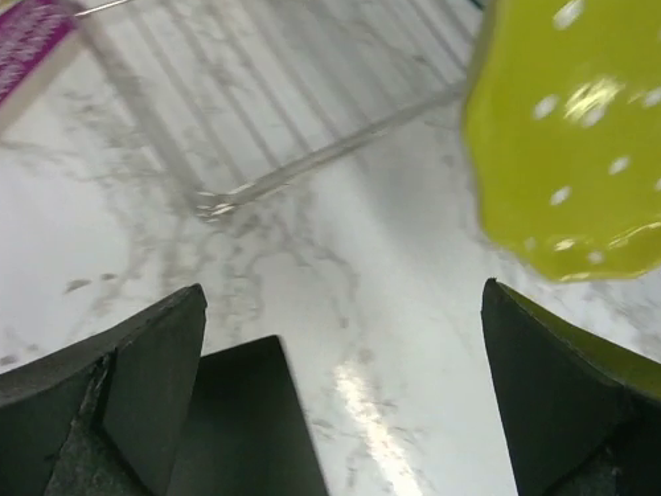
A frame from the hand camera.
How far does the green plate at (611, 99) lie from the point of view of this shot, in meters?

0.209 m.

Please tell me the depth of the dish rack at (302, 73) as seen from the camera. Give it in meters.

0.457 m.

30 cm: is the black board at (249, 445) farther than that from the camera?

Yes.

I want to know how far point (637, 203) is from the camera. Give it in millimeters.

240 mm.

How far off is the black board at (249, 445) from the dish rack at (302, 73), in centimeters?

30.8 cm.

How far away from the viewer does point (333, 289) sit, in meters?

0.409 m.

